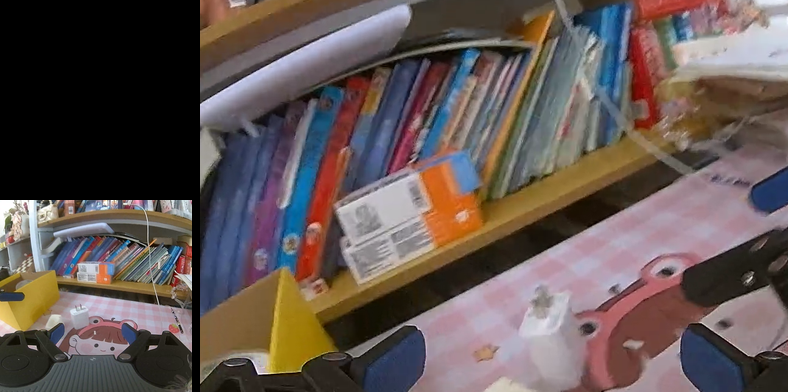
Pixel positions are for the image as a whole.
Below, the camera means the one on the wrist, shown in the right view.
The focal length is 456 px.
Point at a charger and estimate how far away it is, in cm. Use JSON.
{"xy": [554, 340], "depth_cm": 26.9}
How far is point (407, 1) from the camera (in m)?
0.479
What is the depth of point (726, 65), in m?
0.442
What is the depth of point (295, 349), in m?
0.223
